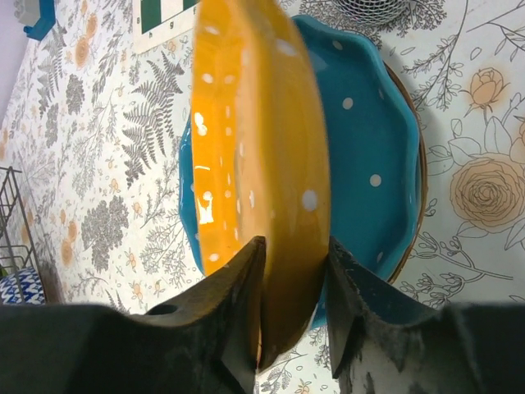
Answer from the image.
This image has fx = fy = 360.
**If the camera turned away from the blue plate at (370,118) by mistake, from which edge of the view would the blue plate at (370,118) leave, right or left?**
right

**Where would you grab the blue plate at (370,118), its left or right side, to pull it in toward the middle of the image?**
left

